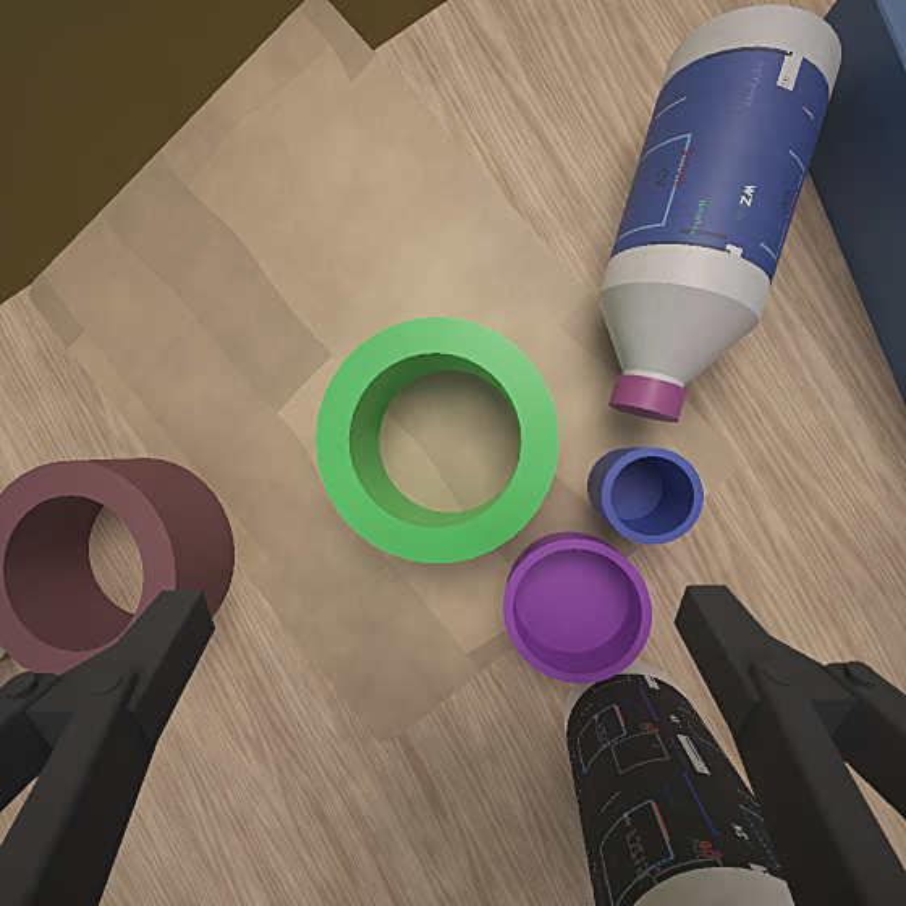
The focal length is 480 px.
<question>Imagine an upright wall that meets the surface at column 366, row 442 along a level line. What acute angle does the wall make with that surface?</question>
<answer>Around 0°.</answer>
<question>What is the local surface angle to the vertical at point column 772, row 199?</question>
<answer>Around 61°.</answer>
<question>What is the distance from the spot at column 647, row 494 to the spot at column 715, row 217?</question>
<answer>Around 4.9 in.</answer>
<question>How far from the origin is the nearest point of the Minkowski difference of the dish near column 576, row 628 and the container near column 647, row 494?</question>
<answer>Around 0.3 in.</answer>
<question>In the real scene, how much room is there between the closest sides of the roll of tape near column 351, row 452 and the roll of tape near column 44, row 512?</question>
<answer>Around 3.2 in.</answer>
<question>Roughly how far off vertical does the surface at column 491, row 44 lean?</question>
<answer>Around 90°.</answer>
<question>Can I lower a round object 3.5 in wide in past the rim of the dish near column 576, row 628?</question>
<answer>No.</answer>
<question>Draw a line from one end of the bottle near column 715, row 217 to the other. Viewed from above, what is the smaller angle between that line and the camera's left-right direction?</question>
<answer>Around 74°.</answer>
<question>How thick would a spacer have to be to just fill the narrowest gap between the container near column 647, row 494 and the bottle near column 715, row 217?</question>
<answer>Around 0.5 in.</answer>
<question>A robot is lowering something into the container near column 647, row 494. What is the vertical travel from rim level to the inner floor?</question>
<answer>Around 1.6 in.</answer>
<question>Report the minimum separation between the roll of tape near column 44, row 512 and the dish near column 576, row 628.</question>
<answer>Around 6.0 in.</answer>
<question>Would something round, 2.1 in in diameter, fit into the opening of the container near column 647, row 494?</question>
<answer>No.</answer>
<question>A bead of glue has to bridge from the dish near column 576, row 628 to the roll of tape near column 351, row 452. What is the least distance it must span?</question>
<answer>Around 0.6 in.</answer>
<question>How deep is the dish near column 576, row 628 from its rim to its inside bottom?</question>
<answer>Around 0.9 in.</answer>
